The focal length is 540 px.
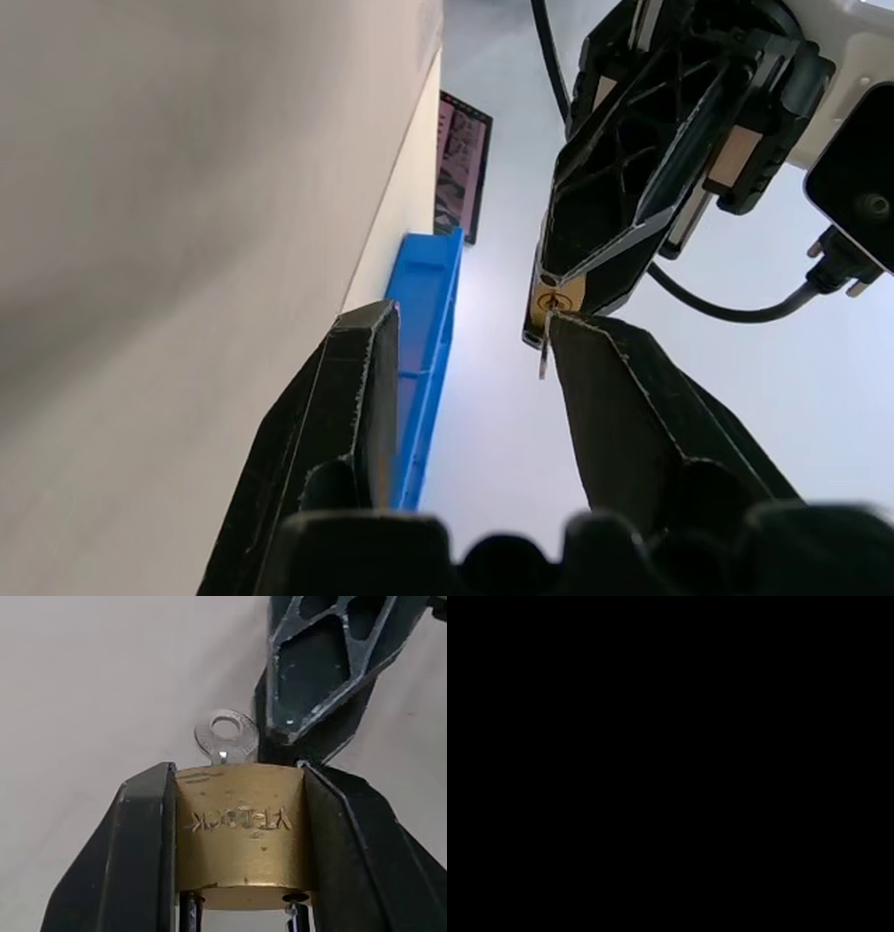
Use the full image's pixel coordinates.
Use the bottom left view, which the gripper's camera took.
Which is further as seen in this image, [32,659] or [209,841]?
[32,659]

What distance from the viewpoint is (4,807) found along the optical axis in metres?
0.222

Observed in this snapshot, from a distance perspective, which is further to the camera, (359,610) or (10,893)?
(10,893)

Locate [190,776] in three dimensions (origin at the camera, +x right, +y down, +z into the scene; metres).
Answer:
(-0.006, 0.002, 0.093)

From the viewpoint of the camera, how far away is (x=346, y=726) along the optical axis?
113 millimetres

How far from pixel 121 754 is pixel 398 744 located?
118 millimetres

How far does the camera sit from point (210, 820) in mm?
88

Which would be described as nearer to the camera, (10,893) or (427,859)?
(427,859)

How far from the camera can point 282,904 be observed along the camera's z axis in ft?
0.317

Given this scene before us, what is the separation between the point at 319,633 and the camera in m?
0.098

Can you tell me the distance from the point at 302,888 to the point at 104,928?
1.47 inches

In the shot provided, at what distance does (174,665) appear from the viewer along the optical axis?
26.3 centimetres

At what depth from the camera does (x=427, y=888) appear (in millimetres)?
66

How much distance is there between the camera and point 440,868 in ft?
0.225

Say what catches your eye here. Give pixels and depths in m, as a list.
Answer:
- padlock (240,841): 0.087 m

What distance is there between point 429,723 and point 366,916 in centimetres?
18.9

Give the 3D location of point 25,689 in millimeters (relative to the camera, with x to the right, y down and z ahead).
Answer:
(-96, -36, 257)
